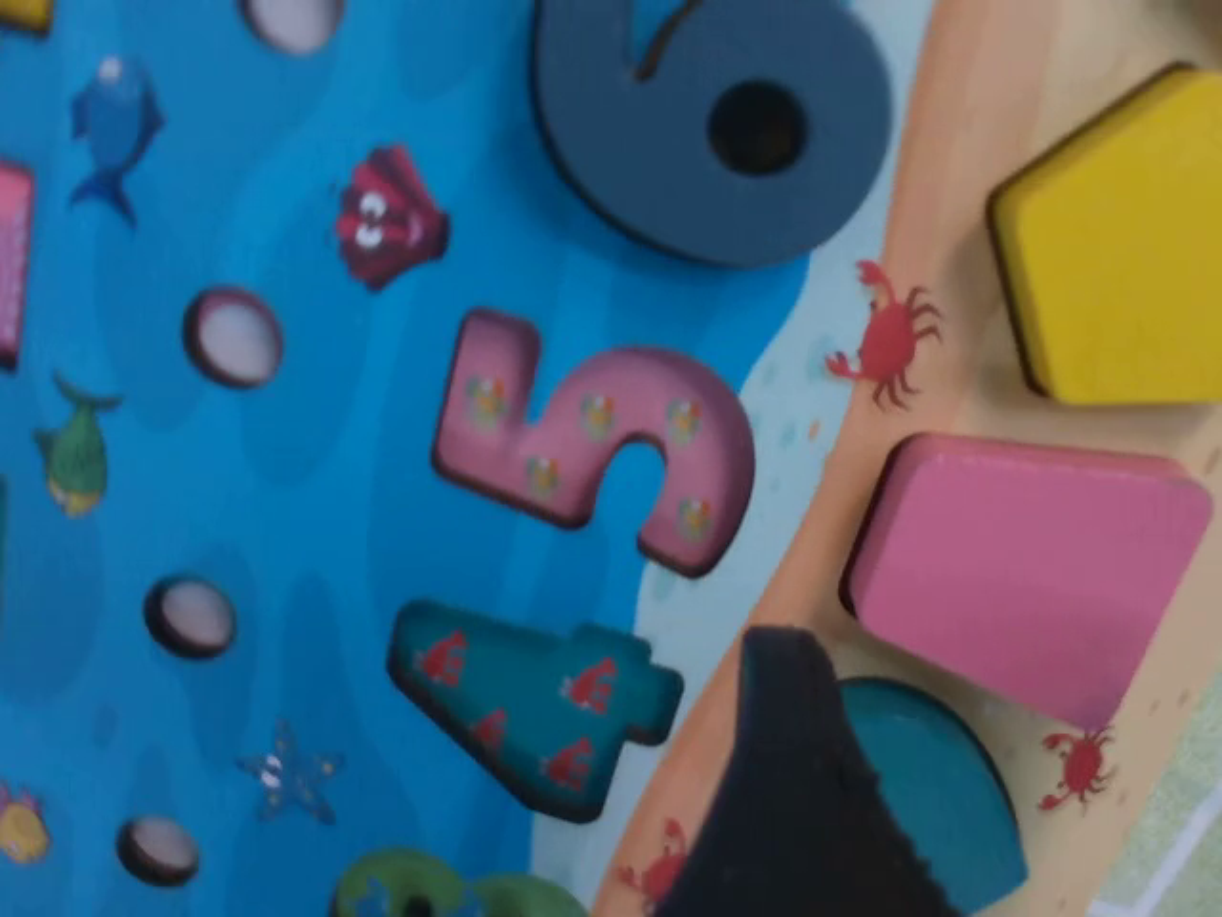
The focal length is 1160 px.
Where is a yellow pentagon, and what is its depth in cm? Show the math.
Position in the image: (1127, 239)
Opposite edges: (1104, 109), (1104, 404)
Size in the image = 404 - 109 = 295 px
Physical size ~ 3.1 cm
Depth = focal length * physical size / size in the image = 1160 * 3.1 / 295 = 12.2 cm
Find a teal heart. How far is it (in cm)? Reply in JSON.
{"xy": [919, 793], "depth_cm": 15.1}
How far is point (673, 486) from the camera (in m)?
0.147
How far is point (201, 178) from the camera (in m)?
0.139
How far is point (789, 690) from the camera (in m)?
0.097
